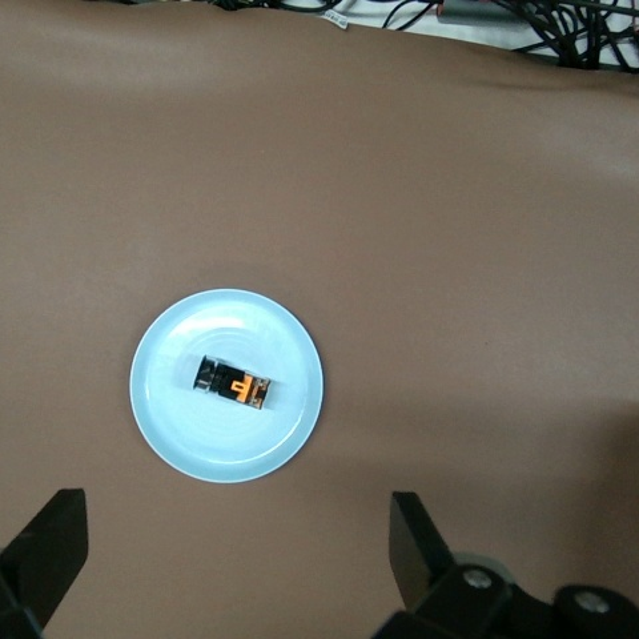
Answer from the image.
Moving straight along its axis, the tool tip reaches the level of the light blue plate at (214, 438) after 34 cm.
The side of the gripper that the light blue plate at (214, 438) is on is the left.
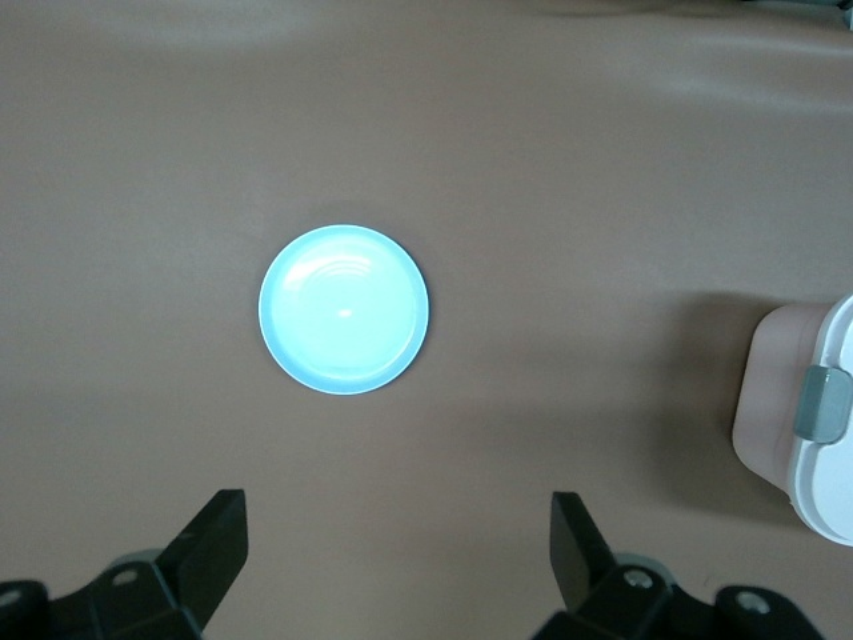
Moving straight along its axis, the tool tip reaches the level of the blue plate at (344, 300) after 42 cm.
The side of the gripper that the blue plate at (344, 300) is on is the left.
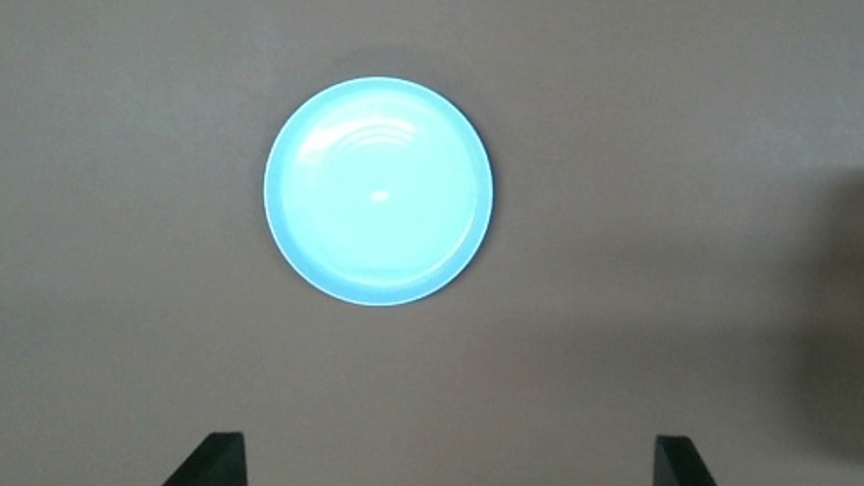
Moving straight along its axis, the tool tip reaches the level of the blue plate at (377, 170) after 42 cm.
The side of the gripper that the blue plate at (377, 170) is on is the left.
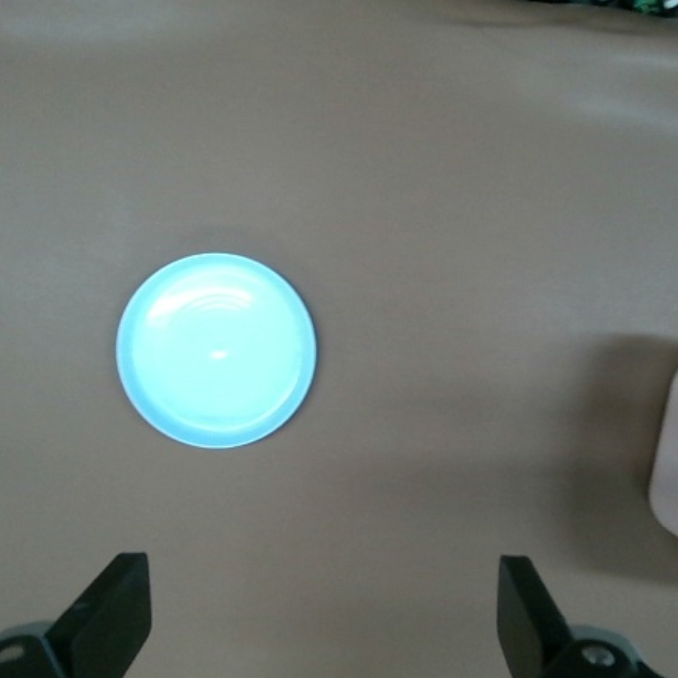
Moving straight along its axis, the tool tip reaches the level of the blue plate at (214, 350) after 42 cm.
The side of the gripper that the blue plate at (214, 350) is on is the left.
